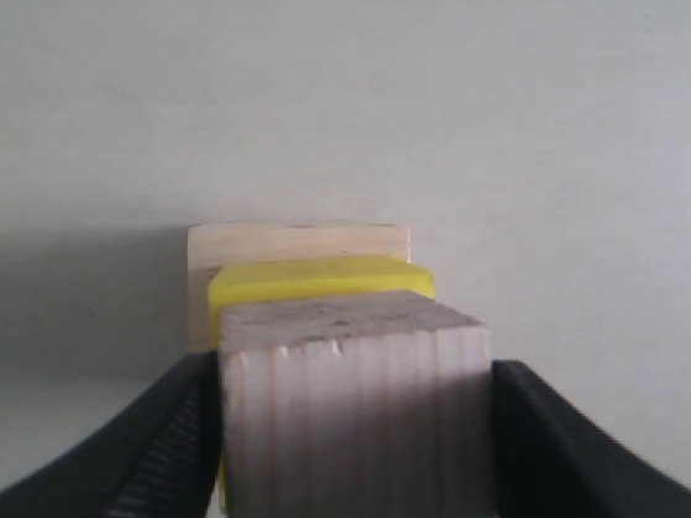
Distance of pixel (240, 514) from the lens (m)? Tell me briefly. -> Maybe 0.104 metres.
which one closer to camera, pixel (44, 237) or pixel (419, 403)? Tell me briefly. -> It's pixel (419, 403).
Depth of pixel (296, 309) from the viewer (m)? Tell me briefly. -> Somewhere near 0.140 metres.
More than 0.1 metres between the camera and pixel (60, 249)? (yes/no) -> Yes
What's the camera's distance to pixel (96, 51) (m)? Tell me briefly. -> Depth: 0.278 metres.
